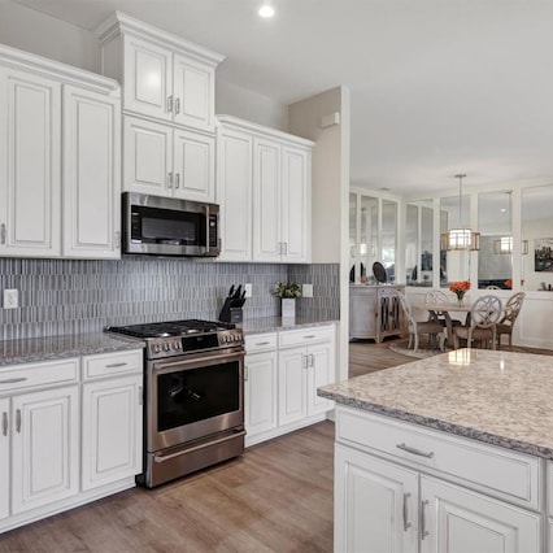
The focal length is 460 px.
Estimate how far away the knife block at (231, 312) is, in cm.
365.2
